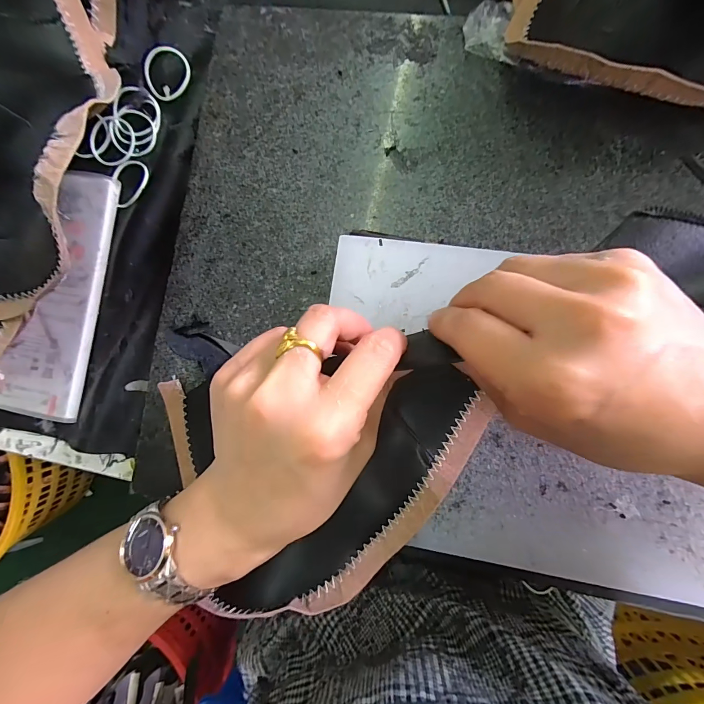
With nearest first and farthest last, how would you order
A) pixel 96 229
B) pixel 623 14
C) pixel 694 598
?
pixel 694 598 < pixel 623 14 < pixel 96 229

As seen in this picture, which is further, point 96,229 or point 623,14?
point 96,229

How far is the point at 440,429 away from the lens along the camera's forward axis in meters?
0.23

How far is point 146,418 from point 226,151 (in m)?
0.22

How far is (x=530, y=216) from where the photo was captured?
258mm

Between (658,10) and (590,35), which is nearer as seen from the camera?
(658,10)

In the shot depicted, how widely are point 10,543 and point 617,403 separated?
4.157 ft

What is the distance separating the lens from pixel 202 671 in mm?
774

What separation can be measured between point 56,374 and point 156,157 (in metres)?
0.20

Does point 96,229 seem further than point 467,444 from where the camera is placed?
Yes

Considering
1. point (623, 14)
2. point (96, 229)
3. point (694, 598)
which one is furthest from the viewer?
point (96, 229)

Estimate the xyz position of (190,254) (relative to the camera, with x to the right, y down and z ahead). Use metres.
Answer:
(-0.128, -0.078, 0.286)

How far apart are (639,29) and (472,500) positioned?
32.9cm

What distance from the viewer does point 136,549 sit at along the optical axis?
0.528 ft

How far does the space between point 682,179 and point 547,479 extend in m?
0.23

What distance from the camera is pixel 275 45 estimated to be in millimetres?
289

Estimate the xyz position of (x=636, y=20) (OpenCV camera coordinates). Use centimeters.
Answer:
(18.9, -22.0, 24.0)

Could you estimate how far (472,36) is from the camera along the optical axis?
26.6 cm

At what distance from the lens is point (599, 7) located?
0.25 meters

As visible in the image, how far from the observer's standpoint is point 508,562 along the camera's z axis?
0.730 ft

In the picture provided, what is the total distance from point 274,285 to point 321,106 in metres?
0.15

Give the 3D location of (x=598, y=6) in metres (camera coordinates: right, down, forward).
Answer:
(0.171, -0.240, 0.250)

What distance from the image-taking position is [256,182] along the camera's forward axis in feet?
0.93
